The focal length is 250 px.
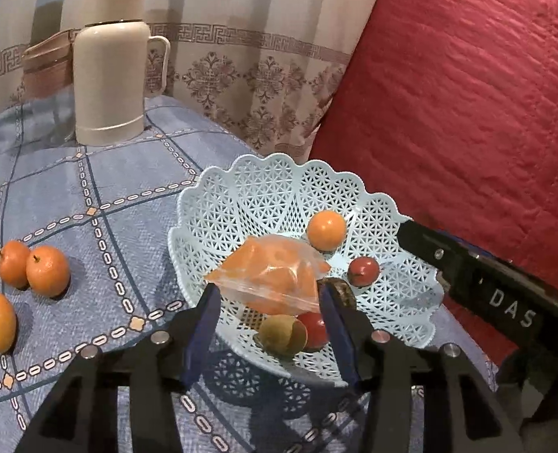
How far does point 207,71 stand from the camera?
49.5cm

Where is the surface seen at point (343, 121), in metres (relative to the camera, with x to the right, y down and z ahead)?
(0.277, -0.444, 0.970)

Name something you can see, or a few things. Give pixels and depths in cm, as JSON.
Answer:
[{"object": "bench", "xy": [118, 183], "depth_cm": 23.4}, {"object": "cream flask", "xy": [112, 69], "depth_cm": 22.8}, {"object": "lacy basket", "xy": [273, 187], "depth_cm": 25.3}]

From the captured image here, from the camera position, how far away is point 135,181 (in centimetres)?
24.4

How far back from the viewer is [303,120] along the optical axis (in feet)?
2.86

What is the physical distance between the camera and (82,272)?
154 millimetres

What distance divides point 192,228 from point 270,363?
110 millimetres

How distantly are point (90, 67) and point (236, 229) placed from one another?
0.30m

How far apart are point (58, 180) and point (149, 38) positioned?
231mm

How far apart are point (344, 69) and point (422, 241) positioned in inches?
41.64

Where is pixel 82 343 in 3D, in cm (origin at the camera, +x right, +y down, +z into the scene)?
(-13.3, 8.1, 11.7)

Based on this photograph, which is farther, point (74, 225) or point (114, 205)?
point (114, 205)

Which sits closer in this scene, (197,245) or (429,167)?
(197,245)

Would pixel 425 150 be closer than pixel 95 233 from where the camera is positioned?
No

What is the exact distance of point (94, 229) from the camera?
185 millimetres

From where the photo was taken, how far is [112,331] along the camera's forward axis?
134mm

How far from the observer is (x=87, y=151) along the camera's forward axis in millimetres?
261

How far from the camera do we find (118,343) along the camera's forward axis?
13.0 centimetres
